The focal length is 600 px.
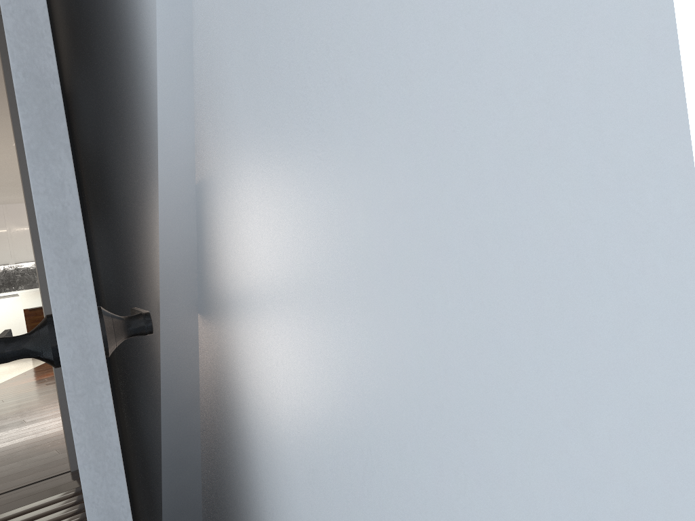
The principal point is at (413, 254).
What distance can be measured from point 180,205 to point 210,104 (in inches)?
7.2

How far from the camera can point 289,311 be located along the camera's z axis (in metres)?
0.52

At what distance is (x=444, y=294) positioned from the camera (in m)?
0.30

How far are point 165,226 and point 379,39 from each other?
0.56m

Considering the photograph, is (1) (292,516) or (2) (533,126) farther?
(1) (292,516)

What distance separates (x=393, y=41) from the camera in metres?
0.31

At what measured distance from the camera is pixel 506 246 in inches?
10.0

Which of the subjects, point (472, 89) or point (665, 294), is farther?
point (472, 89)

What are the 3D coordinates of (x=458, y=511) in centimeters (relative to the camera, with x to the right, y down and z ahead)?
(2, 14, 32)

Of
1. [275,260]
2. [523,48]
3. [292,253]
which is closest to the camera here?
[523,48]

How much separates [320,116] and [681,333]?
0.93 ft

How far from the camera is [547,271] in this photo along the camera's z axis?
0.77 ft

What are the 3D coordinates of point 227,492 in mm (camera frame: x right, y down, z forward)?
(-279, 356, 895)

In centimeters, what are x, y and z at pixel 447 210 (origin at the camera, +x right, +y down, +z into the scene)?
(2, -2, 29)

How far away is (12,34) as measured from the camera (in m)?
0.59

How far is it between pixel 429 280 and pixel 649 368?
135 millimetres

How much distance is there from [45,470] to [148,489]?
277 centimetres

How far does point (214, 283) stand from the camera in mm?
759

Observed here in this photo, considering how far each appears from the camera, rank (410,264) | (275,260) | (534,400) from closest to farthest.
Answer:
(534,400) → (410,264) → (275,260)

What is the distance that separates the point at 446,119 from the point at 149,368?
866mm

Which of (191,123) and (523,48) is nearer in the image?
(523,48)

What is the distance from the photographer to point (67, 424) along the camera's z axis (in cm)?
326

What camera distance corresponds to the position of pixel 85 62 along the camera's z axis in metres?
1.08
